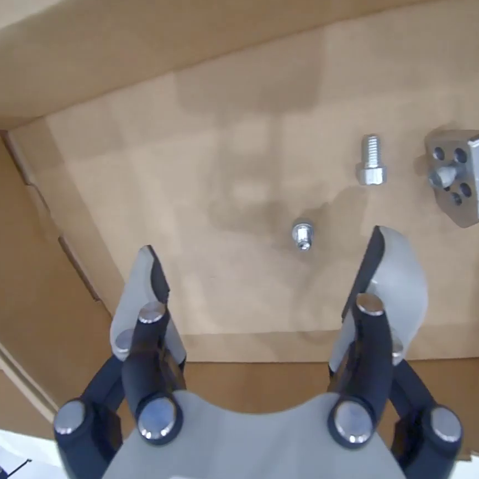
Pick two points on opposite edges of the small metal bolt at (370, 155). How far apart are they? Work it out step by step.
Actual size ≈ 2.2 cm
Edges: (369, 135), (372, 184)
Size in the image = √((372 - 369)² + (184 - 135)²) = 49 px
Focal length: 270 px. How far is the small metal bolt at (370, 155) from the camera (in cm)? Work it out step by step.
Depth = focal length × actual size / size in the image = 270 × 2.2 / 49 = 12.1 cm
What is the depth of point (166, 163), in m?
0.142
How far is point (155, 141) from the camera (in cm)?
13.7
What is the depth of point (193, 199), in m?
0.149
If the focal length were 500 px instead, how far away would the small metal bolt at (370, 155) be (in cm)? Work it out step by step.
Depth = focal length × actual size / size in the image = 500 × 2.2 / 49 = 22.4 cm
